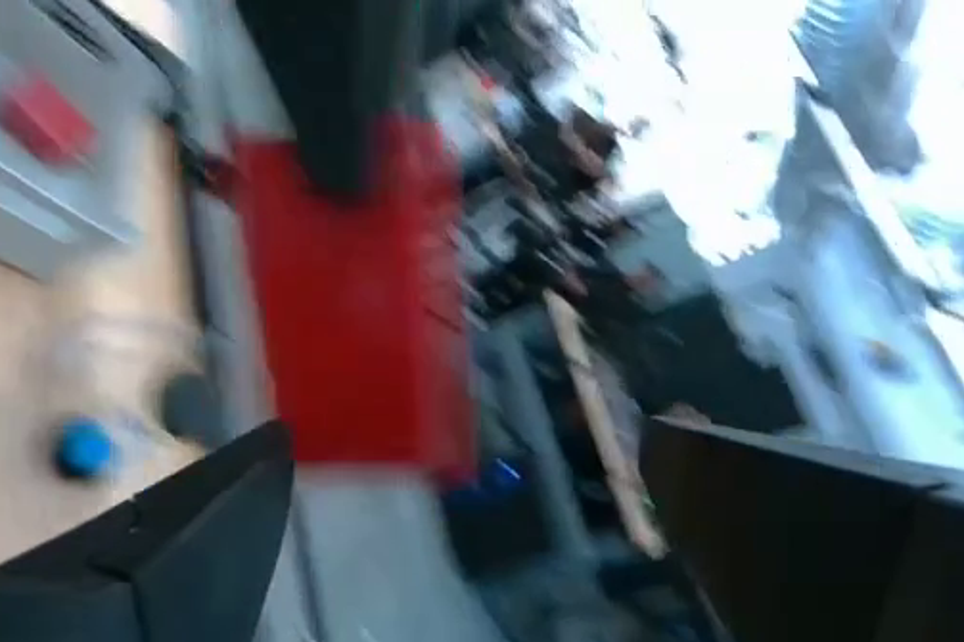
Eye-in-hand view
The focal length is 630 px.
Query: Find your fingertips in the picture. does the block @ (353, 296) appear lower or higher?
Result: higher
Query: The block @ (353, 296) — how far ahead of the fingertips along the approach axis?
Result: approx. 0.008 m
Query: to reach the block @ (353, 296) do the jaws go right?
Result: no
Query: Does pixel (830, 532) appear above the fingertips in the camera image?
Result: no
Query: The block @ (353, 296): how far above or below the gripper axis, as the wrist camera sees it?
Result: 0.025 m up
